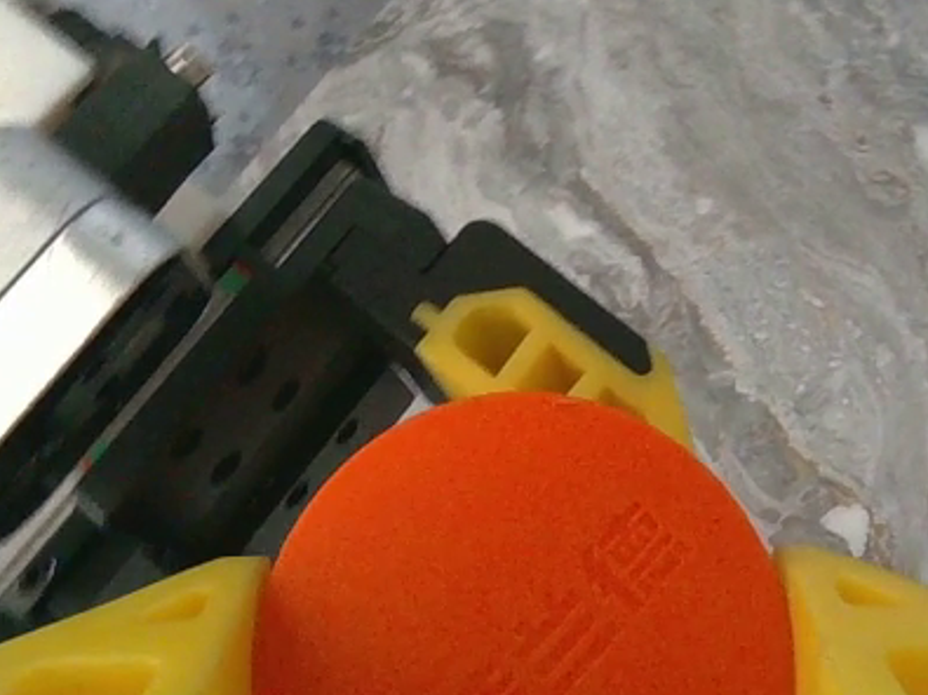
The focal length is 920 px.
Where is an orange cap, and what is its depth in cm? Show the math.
Pixel: (522, 609)
Endpoints: (261, 606), (785, 606)
Apparent size = 785 − 261 = 524 px
Actual size ≈ 4.6 cm
Depth = focal length × actual size / apparent size = 920 × 4.6 / 524 = 8.1 cm
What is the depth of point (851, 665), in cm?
7.0
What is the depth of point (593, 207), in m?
0.530
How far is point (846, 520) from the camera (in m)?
0.385
